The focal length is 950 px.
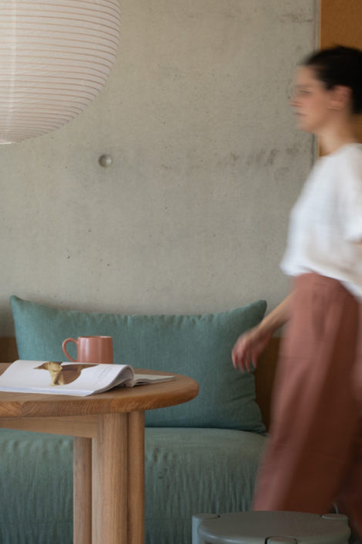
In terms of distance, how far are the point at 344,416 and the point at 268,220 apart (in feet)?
5.26

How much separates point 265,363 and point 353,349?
4.67 ft

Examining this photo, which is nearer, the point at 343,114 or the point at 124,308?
the point at 343,114

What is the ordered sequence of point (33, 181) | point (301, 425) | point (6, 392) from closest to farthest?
1. point (6, 392)
2. point (301, 425)
3. point (33, 181)

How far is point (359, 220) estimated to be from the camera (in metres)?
2.31

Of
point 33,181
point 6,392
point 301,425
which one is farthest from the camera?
point 33,181

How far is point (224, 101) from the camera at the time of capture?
3847 mm

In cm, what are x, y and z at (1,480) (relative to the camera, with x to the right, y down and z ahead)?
(-53, 61, 275)

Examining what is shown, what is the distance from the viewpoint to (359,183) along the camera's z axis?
234 centimetres

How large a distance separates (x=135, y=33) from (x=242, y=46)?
43cm

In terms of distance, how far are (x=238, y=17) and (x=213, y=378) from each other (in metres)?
1.46

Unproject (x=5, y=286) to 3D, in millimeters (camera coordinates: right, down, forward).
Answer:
(-704, 58, 3769)

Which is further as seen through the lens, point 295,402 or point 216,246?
point 216,246

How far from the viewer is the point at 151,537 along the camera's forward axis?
2.75m

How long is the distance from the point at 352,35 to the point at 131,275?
129 cm

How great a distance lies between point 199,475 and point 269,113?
1.65 meters

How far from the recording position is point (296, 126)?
3861 millimetres

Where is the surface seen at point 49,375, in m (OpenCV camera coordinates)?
(-0.29, 0.23, 2.07)

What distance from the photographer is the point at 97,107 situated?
3802mm

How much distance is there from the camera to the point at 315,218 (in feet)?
7.94

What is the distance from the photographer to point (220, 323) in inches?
138

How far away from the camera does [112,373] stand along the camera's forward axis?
6.53 ft

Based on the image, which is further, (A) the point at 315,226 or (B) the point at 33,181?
(B) the point at 33,181
